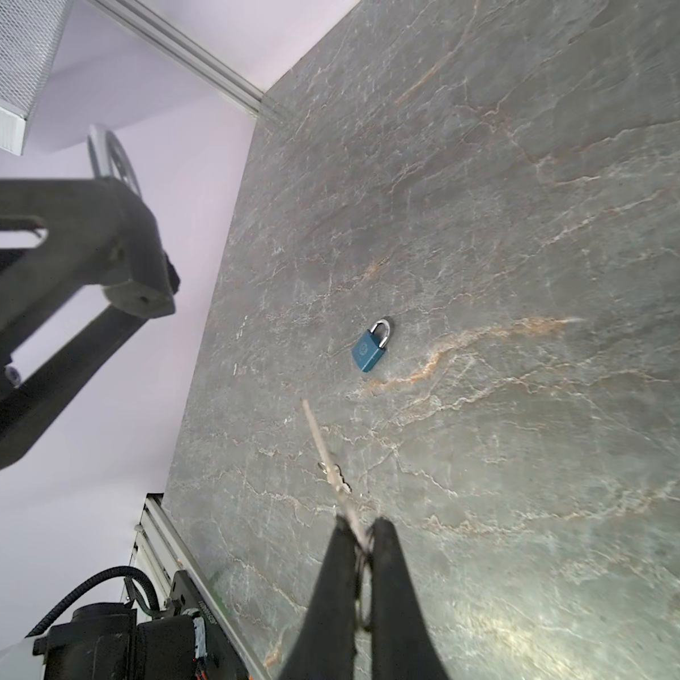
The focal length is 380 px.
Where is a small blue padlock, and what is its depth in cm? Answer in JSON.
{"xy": [367, 350], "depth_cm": 31.5}
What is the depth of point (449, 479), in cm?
24.4
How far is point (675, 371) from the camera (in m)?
0.172
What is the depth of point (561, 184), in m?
0.234
